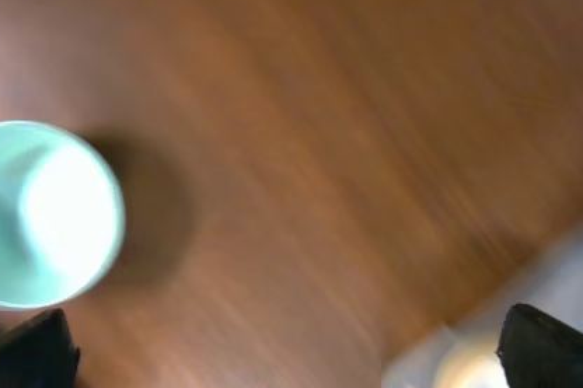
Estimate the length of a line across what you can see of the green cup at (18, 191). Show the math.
True size ≈ 12.5 cm
Edge pixels: (18, 121), (18, 308)
Apparent size = 308 - 121 = 187 px
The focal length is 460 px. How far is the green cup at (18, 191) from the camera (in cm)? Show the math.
Distance = focal length * true size / apparent size = 460 * 12.5 / 187 = 30.7 cm
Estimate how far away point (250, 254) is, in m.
0.34
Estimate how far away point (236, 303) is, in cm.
34.6
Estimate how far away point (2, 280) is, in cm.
31.1
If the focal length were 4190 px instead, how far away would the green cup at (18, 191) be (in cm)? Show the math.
Distance = focal length * true size / apparent size = 4190 * 12.5 / 187 = 280.1 cm
